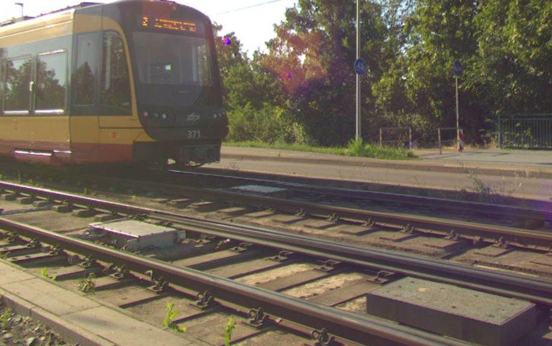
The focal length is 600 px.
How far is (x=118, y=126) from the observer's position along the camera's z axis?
36.7 ft

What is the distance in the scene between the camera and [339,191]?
1107cm

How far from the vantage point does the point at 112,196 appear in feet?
37.7

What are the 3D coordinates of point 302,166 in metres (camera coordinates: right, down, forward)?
(0.79, -0.18, 17.55)

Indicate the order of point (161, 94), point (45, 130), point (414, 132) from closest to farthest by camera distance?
point (161, 94)
point (45, 130)
point (414, 132)

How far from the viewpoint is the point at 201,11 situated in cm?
1127

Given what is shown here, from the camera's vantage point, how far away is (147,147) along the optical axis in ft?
35.3

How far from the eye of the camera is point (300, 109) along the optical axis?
107ft

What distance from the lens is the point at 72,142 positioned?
12.2 m

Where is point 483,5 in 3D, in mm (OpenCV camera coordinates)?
(8578, -6712, 23503)

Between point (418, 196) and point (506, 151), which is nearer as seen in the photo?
point (418, 196)

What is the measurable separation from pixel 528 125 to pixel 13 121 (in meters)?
17.5

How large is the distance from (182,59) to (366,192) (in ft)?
18.3

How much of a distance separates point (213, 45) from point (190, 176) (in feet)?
9.12

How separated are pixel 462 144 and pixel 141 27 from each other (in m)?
14.1

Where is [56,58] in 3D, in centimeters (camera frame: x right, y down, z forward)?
(-451, -233, 1293)

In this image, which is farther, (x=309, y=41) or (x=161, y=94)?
(x=309, y=41)

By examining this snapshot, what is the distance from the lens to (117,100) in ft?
36.1

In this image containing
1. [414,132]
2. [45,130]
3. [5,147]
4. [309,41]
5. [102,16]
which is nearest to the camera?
[102,16]

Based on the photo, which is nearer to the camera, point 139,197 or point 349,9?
point 139,197

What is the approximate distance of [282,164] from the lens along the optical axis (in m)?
18.8

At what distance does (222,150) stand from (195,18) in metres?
2.66

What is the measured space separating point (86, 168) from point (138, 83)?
2481mm
